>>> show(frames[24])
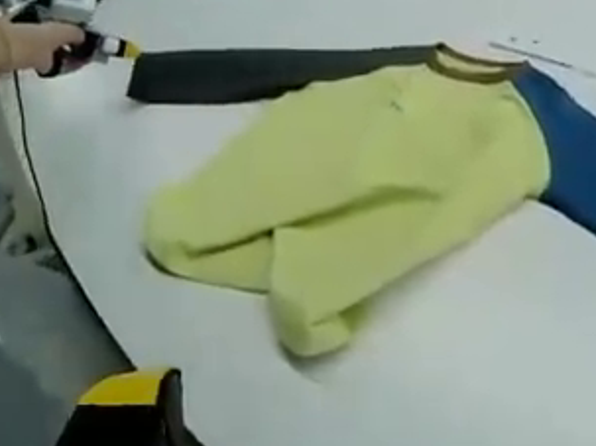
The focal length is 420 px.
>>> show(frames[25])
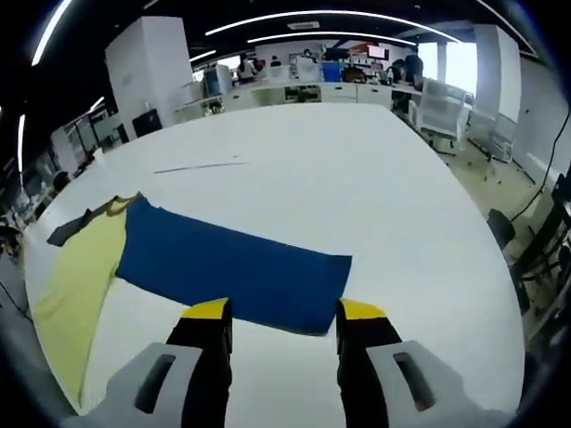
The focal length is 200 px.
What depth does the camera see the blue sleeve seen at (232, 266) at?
20.3 cm
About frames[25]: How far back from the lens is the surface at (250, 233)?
24.1 cm
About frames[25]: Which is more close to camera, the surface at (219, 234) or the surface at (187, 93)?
the surface at (219, 234)
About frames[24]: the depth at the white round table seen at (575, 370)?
21.6 cm
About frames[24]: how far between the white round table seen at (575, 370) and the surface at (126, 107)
67.9 cm
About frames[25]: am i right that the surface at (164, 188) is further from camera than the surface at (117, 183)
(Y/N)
N
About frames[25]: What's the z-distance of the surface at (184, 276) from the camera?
20.0 cm
